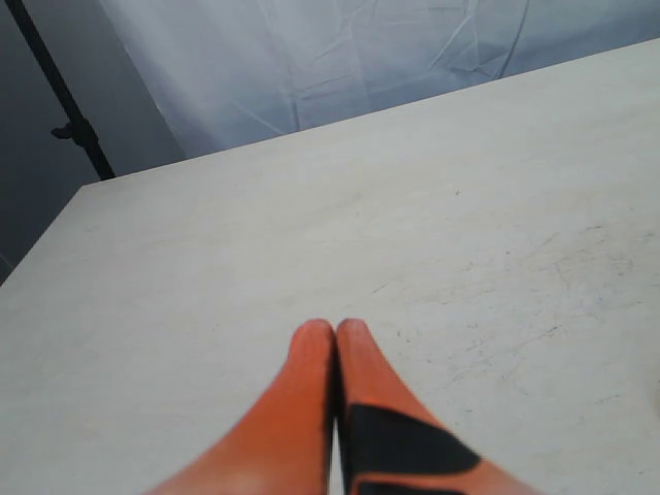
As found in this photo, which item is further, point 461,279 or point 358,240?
point 358,240

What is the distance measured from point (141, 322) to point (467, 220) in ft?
0.949

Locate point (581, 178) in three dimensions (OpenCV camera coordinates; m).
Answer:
(0.212, -0.038, 0.428)

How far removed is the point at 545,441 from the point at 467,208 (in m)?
0.215

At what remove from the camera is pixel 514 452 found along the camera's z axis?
0.263 meters

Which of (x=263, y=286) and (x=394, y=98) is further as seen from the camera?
(x=394, y=98)

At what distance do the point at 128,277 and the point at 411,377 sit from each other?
311 mm

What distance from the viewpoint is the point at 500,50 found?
676mm

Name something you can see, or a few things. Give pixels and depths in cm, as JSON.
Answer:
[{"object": "black stand", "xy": [77, 128], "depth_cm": 75.7}]

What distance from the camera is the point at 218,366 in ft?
1.207

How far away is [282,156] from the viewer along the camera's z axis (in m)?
0.635

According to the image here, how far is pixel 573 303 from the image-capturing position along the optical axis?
1.075 ft

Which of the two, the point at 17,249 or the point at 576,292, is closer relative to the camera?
the point at 576,292

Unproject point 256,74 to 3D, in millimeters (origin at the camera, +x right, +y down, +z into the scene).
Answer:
(-100, -207, 703)

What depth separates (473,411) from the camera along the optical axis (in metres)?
0.286

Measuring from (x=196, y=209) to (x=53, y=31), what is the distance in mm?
349

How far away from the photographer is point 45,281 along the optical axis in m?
0.541

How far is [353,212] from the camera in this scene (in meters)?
0.483
